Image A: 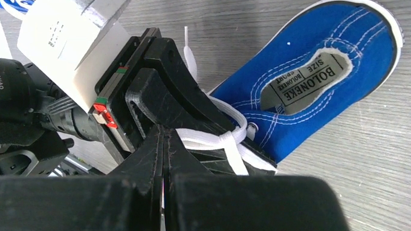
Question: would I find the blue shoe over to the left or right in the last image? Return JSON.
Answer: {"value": "right"}

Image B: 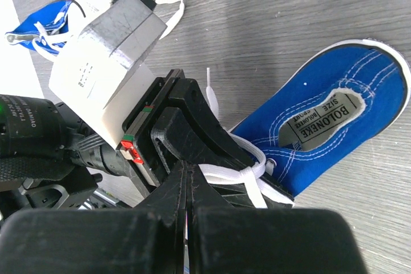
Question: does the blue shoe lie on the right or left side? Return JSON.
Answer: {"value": "right"}

